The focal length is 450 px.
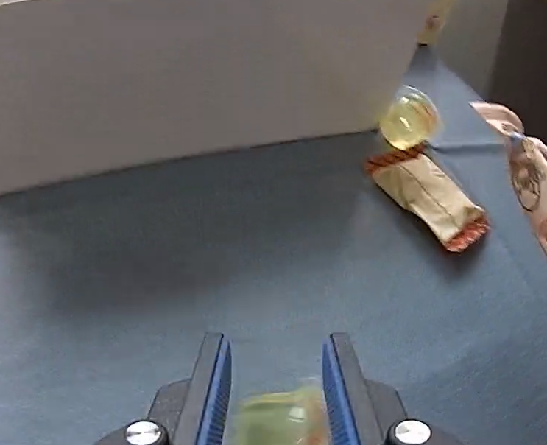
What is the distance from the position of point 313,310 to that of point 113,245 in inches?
4.40

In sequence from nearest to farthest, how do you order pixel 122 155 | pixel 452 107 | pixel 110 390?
pixel 110 390
pixel 122 155
pixel 452 107

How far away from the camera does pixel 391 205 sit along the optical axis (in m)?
0.291

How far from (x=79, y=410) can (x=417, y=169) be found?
0.247 metres

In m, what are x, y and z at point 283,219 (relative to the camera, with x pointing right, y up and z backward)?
(0.006, 0.002, -0.266)

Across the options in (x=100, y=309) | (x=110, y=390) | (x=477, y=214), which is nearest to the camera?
(x=110, y=390)

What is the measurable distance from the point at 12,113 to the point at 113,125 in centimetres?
5.9

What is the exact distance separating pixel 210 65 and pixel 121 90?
0.164 ft

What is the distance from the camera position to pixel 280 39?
239 millimetres

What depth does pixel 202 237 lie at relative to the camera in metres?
0.247

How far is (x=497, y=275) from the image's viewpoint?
272mm

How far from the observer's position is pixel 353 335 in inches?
8.89

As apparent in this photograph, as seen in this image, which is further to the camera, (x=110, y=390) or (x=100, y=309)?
(x=100, y=309)

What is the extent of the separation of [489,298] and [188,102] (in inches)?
8.57

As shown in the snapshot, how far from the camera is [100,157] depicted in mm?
252

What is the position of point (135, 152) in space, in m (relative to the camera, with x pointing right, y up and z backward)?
(-0.084, 0.042, -0.262)

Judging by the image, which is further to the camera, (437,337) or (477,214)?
(477,214)

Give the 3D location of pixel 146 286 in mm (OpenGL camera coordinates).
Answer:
(-64, -32, -221)

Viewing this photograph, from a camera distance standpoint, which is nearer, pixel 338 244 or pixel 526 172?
pixel 526 172

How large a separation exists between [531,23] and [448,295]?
0.685m

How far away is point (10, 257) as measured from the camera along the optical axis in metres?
0.213

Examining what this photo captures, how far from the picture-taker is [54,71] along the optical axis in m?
0.196

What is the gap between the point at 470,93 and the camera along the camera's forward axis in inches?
16.64
